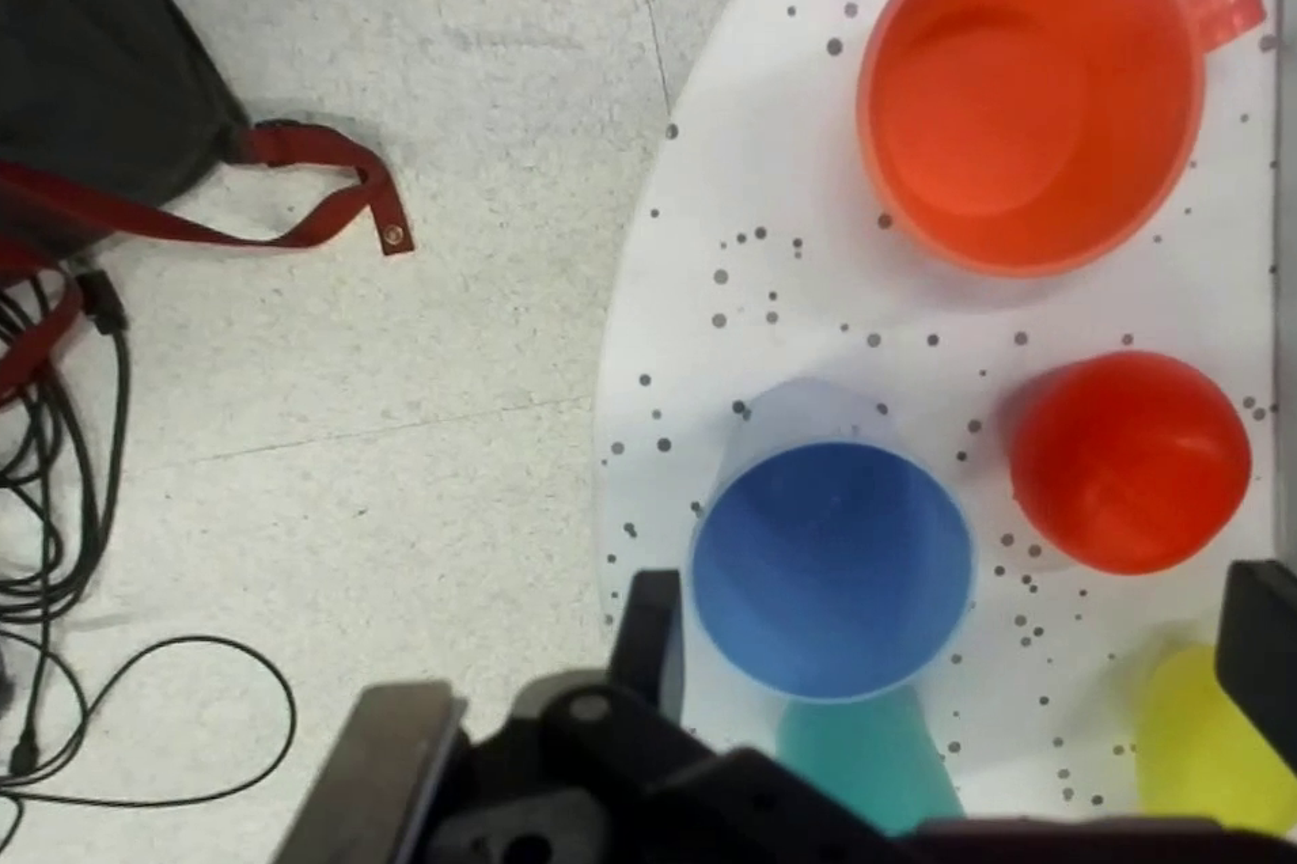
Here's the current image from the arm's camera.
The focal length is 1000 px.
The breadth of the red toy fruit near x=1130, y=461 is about 0.045 m.
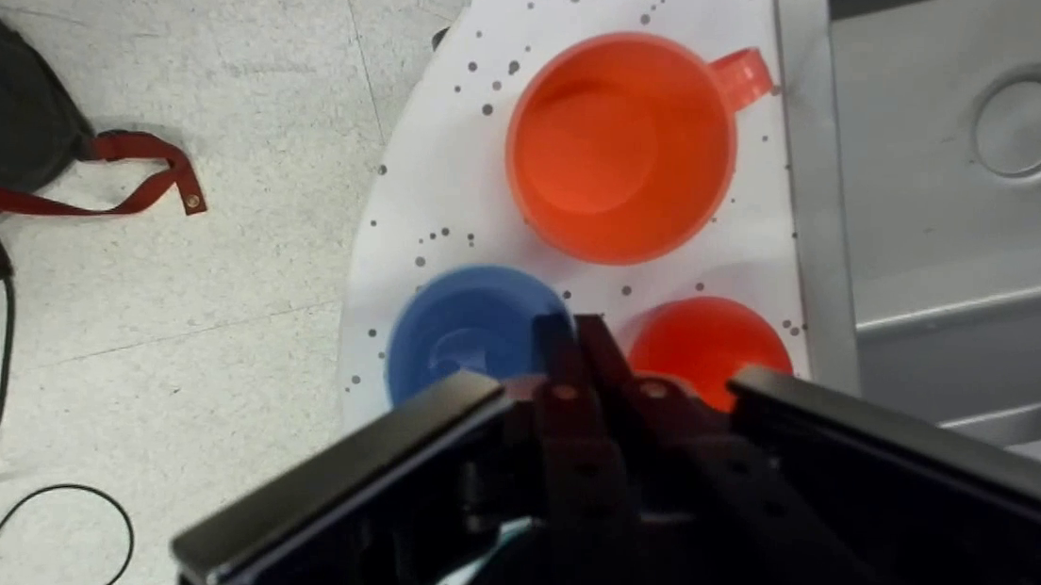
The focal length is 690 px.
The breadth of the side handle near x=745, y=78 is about 0.014 m.
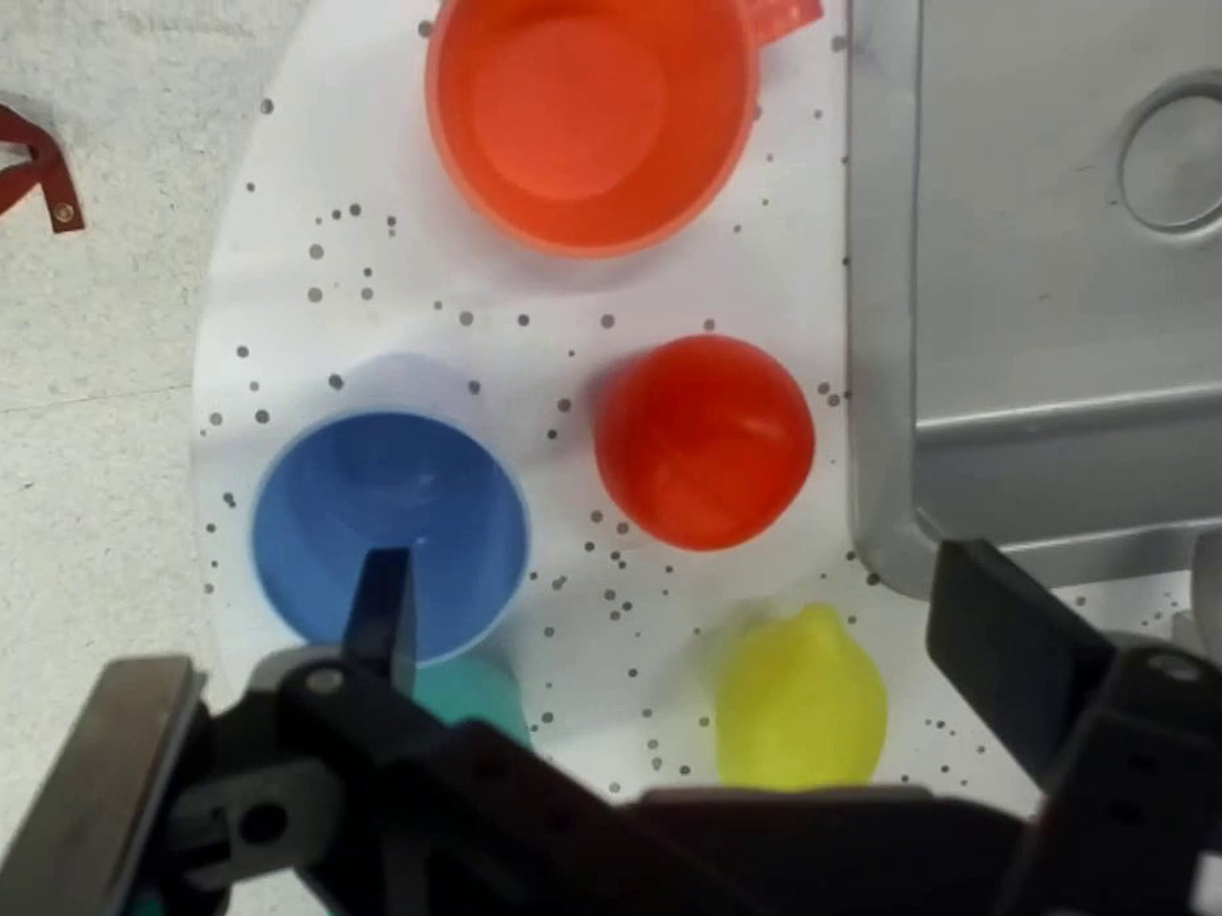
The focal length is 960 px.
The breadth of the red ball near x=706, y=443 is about 0.045 m.
